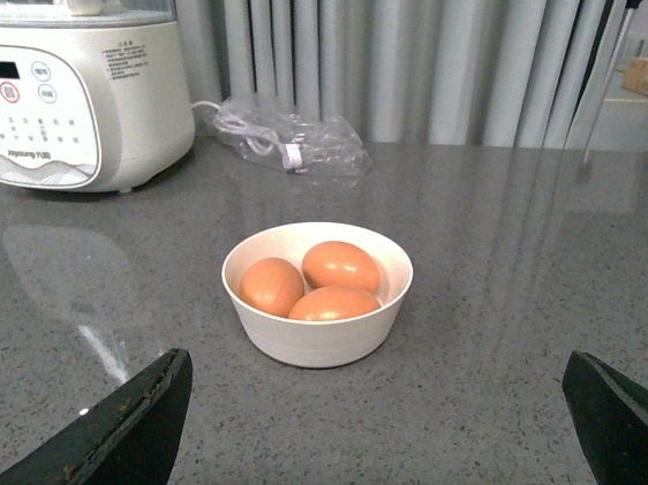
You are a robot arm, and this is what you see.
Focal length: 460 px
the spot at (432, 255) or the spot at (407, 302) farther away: The spot at (432, 255)
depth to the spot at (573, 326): 12in
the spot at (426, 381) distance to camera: 10in
